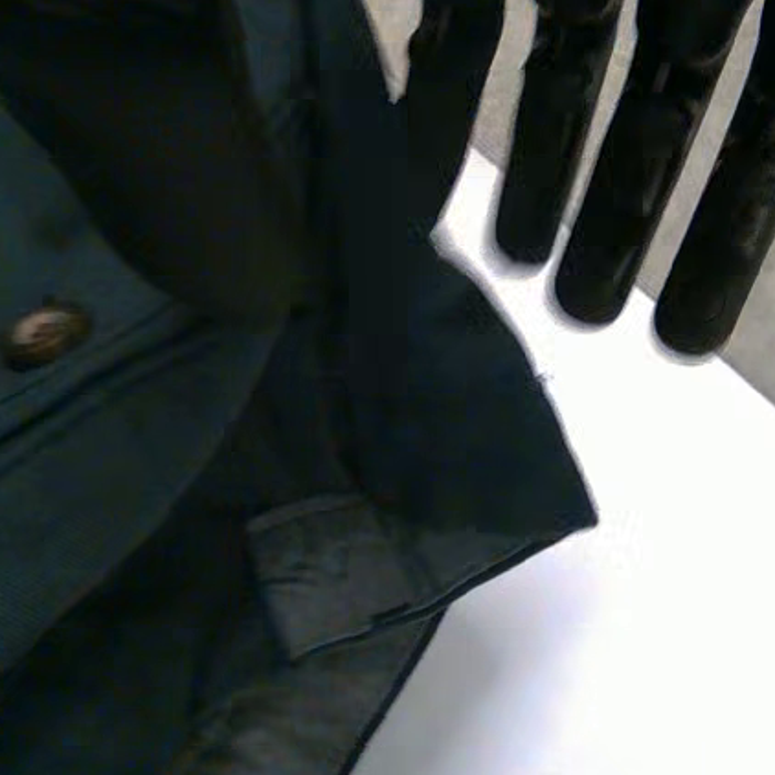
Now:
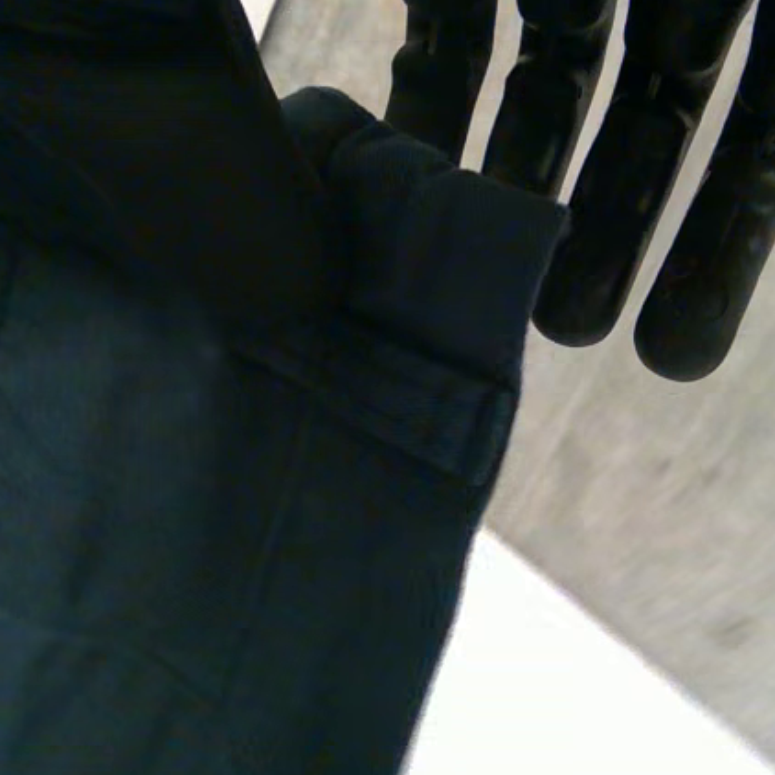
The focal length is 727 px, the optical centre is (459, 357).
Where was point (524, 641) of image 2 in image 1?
[696, 411]
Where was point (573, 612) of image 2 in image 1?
[748, 390]
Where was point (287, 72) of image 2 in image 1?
out of view
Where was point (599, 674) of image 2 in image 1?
out of view
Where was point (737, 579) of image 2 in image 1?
out of view
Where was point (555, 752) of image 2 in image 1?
[734, 521]
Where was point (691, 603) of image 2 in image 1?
out of view
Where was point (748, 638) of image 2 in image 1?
out of view
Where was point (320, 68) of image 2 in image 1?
out of view
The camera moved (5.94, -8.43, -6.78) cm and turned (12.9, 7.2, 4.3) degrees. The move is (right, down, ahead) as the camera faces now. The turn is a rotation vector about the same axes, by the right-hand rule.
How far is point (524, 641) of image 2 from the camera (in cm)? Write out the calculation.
In image 1: (696, 411)
Lens distortion: small
Corrected for the turn = (696, 411) rotated by (-12.9, -7.2, -4.3) degrees = (615, 562)
Disparity in x = 615 - 524 = 91 px
Pixels from centre = 615 - 459 = 156 px
Depth = (focal length * move right - pixels from centre * move ahead) / disparity = (727 * 5.94 - 156 * (-6.78)) / 91 = (4318.38 - (-1057.68)) / 91 = 5376.06 / 91 = 59.1 cm
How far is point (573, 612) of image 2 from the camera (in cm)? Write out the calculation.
In image 1: (748, 390)
Lens distortion: small
Corrected for the turn = (748, 390) rotated by (-12.9, -7.2, -4.3) degrees = (662, 535)
Disparity in x = 662 - 573 = 89 px
Pixels from centre = 662 - 459 = 203 px
Depth = (focal length * move right - pixels from centre * move ahead) / disparity = (727 * 5.94 - 203 * (-6.78)) / 89 = (4318.38 - (-1376.34)) / 89 = 5694.72 / 89 = 64.0 cm
